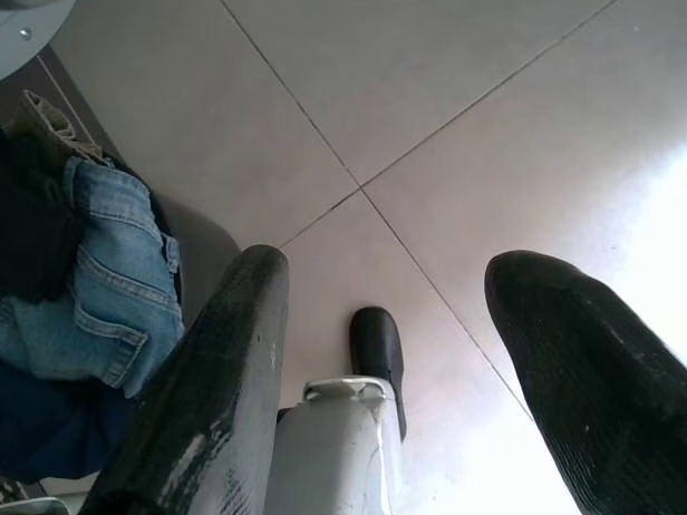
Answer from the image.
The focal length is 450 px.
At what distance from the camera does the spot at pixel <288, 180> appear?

Roughly 66.7 cm from the viewpoint.

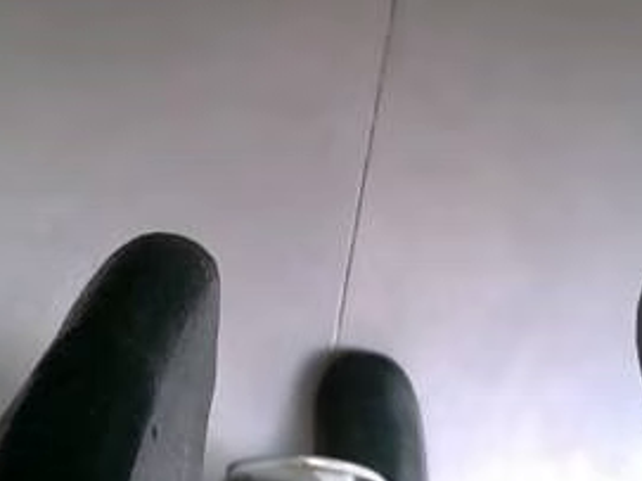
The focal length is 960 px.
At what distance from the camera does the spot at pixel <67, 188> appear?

Roughly 65.7 cm from the viewpoint.

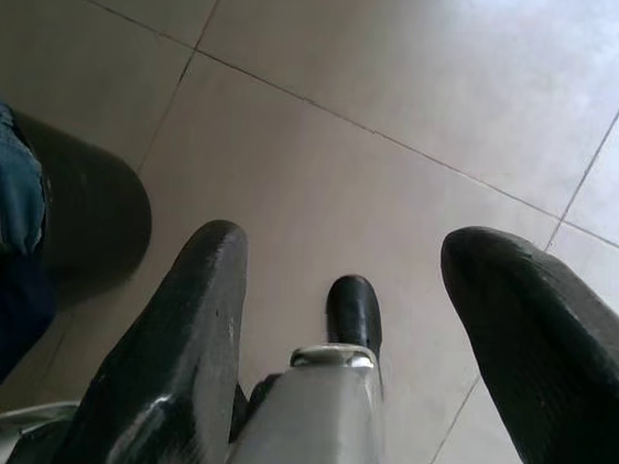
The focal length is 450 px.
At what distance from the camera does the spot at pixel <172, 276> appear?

Roughly 7.4 cm from the viewpoint.

